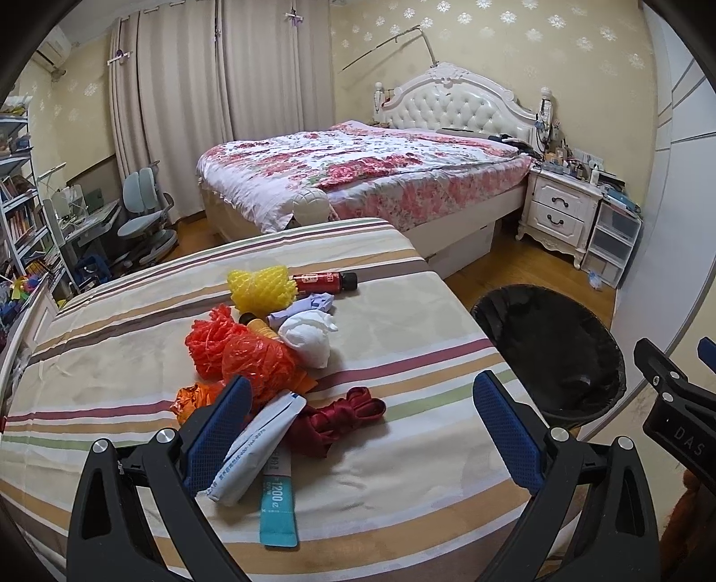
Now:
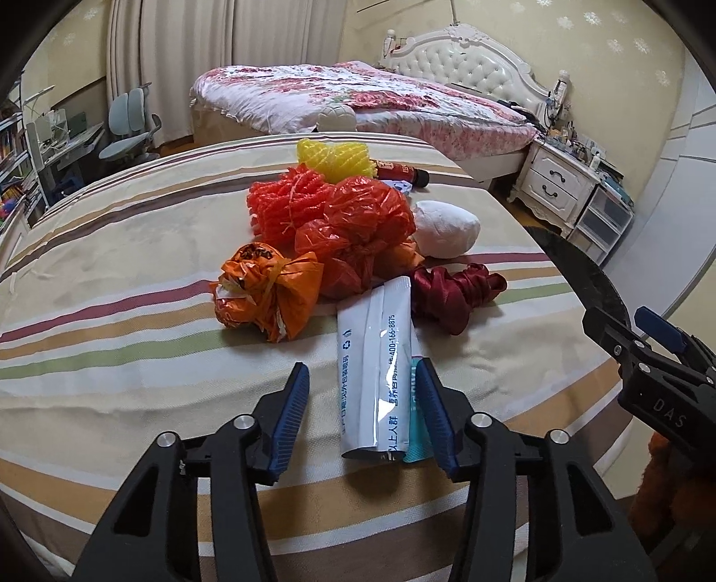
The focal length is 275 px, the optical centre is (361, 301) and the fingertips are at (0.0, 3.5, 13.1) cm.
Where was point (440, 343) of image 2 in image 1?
[312, 463]
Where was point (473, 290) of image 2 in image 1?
[341, 420]
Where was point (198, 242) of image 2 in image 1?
[164, 365]
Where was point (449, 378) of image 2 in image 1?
[312, 493]
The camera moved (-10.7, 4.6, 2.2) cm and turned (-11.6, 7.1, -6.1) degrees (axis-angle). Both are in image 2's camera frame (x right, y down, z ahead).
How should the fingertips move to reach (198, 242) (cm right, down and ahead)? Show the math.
In image 1: (164, 365)
Lens distortion: too large to triangulate
Estimated depth ≈ 18.0 cm
Right of the camera ≈ -12.5 cm
Down from the camera ≈ -4.5 cm
Offset = (right, down, depth) - fingertips = (-12.5, -4.5, 18.0) - (0.0, 3.5, 13.1) = (-12.5, -8.0, 4.9) cm
Between the fingers? no
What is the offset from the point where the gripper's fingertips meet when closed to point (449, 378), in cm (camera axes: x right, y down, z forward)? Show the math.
In image 1: (312, 493)
Lens distortion: too large to triangulate
Estimated depth ≈ 13.6 cm
Right of the camera ≈ 4.6 cm
Down from the camera ≈ 4.1 cm
Offset = (right, down, depth) - fingertips = (4.6, 4.1, 13.6) - (0.0, 3.5, 13.1) = (4.6, 0.6, 0.5) cm
Between the fingers? maybe
